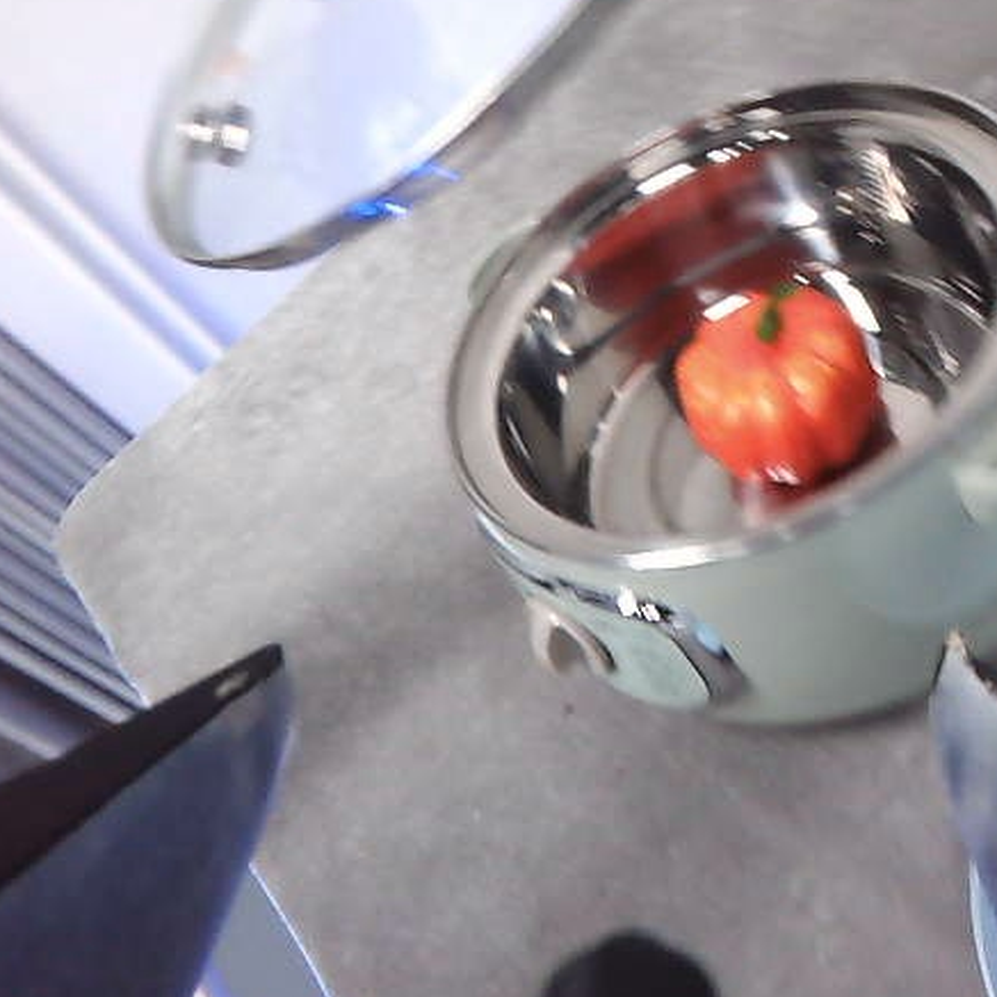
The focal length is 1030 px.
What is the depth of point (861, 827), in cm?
38.1
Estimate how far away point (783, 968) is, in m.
0.364
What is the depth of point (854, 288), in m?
0.440
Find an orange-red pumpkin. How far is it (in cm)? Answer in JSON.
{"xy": [776, 388], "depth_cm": 38.5}
